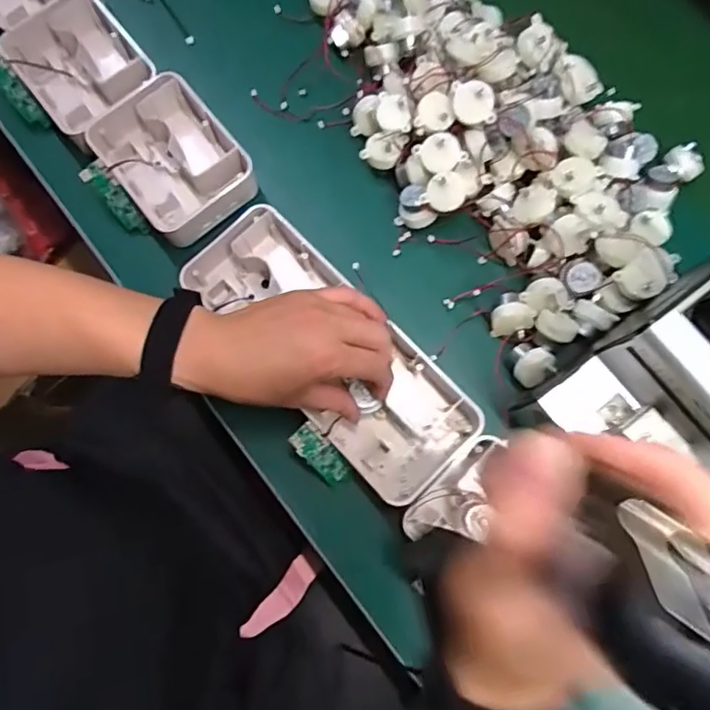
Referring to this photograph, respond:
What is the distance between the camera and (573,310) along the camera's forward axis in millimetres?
455

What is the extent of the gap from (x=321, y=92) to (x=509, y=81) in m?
0.170

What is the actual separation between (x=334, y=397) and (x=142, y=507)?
0.239m

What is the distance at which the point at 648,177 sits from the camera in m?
0.475

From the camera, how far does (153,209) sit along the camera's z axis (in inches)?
19.13

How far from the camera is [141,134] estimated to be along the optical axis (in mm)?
502

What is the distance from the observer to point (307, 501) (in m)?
0.456

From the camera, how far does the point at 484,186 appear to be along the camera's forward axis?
18.69 inches

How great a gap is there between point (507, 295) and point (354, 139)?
7.77 inches

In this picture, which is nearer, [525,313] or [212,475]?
[525,313]

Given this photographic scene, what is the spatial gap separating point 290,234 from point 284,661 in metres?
0.389

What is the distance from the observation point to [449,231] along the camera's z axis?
18.92 inches

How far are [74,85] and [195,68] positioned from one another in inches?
4.51

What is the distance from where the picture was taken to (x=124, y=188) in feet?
1.547

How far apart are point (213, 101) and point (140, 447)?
0.340m

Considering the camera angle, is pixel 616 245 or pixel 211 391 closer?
pixel 211 391

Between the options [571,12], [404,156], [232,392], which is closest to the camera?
[232,392]

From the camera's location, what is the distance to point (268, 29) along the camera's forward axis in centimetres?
52.4

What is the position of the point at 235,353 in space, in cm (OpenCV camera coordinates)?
(-7.8, -0.1, 35.7)

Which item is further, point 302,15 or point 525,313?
point 302,15

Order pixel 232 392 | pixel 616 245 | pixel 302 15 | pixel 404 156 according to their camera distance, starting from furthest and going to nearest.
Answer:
pixel 302 15
pixel 404 156
pixel 616 245
pixel 232 392

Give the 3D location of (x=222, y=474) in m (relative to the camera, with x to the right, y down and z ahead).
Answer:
(-0.132, 0.119, 0.542)

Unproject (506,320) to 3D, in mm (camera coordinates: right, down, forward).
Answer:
(124, -28, 454)
